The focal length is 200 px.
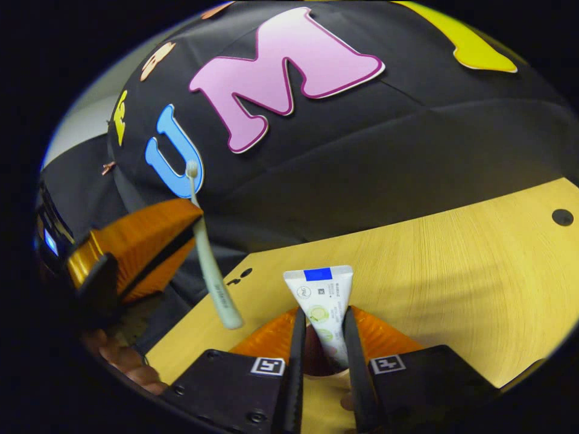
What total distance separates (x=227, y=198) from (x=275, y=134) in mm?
273

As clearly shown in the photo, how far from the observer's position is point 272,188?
18.03 inches

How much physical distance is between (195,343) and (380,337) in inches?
20.93

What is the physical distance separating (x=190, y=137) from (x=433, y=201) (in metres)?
0.615

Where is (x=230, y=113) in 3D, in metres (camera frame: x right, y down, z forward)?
(-0.140, -0.254, 0.357)

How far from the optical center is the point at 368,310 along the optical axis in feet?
0.741

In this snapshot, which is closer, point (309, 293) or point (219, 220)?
point (309, 293)

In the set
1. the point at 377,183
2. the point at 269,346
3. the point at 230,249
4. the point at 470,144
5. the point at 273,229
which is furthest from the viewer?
the point at 230,249

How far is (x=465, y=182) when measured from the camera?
0.244 m

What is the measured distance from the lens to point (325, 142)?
32.8 cm

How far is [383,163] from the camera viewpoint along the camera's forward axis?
0.307 meters

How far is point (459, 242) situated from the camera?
21.3 centimetres

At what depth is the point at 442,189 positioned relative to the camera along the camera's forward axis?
11.01 inches

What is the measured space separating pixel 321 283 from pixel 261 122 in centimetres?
35.9

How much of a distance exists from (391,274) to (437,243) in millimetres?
101

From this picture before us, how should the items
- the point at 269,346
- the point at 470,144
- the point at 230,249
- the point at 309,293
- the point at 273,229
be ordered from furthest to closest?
the point at 230,249 > the point at 273,229 > the point at 470,144 > the point at 309,293 > the point at 269,346

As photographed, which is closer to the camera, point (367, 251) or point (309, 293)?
point (309, 293)

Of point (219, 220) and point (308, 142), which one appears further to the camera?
point (219, 220)

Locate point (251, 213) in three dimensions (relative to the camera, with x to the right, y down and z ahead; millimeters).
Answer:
(-109, -13, 553)

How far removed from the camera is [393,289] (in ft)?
0.757

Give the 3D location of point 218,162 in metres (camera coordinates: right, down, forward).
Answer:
(-0.188, -0.159, 0.466)

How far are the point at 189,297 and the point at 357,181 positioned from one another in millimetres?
1128

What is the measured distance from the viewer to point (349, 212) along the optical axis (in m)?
0.422
